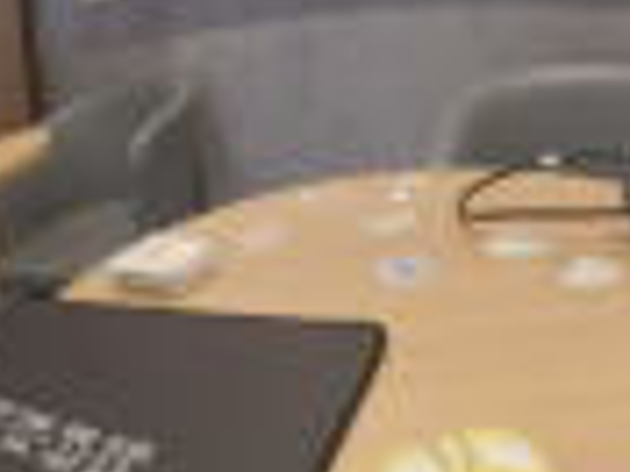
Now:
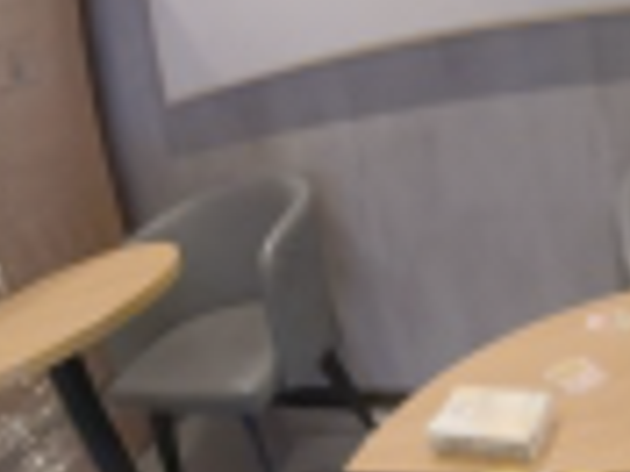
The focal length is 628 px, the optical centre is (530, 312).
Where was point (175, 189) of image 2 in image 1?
[80, 84]
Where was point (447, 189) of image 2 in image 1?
[320, 98]
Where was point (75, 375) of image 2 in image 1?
out of view
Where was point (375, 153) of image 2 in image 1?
[258, 58]
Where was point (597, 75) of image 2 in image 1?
out of view
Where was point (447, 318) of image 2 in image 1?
hidden
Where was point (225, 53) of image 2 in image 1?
out of view
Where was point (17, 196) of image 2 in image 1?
out of view
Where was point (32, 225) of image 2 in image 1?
out of view
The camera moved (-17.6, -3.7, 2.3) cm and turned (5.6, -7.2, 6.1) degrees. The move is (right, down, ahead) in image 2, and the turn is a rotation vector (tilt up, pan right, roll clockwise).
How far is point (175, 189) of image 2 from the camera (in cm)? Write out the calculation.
Same point in image 1: (80, 84)
Lens distortion: too large to triangulate
Estimated depth ~ 166.2 cm
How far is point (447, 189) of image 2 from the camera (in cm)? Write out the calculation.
Same point in image 1: (320, 98)
Lens distortion: too large to triangulate
Estimated depth ~ 149.2 cm
